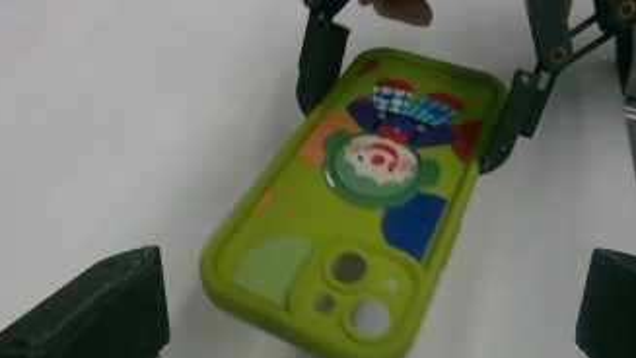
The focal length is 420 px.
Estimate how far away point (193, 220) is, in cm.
23.8
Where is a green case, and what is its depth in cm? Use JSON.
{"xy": [327, 250], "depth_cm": 14.3}
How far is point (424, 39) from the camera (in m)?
0.33
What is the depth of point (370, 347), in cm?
12.4
